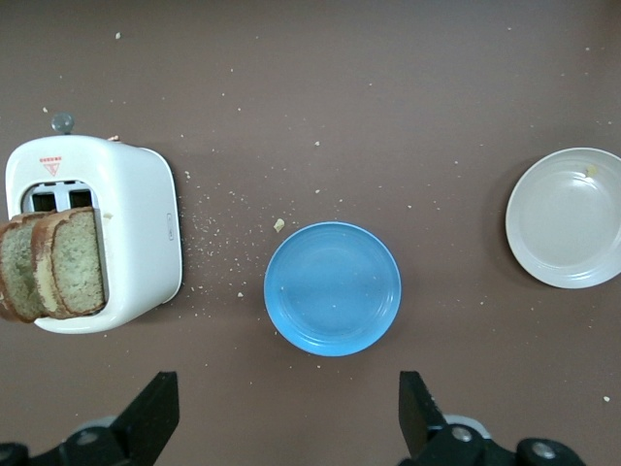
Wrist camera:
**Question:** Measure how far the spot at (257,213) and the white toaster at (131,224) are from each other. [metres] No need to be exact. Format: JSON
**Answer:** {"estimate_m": 0.19}

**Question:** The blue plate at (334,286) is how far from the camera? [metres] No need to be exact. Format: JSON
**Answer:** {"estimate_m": 0.56}

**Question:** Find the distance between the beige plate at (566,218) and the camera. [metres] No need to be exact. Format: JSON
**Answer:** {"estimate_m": 0.53}

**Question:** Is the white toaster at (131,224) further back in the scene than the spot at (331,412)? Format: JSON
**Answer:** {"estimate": false}

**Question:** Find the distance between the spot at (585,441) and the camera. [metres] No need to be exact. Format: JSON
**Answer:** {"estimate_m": 0.57}

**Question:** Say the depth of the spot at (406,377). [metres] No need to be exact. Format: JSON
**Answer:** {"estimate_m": 0.14}

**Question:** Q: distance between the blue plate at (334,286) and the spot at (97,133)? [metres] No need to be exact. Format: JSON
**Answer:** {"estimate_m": 0.42}

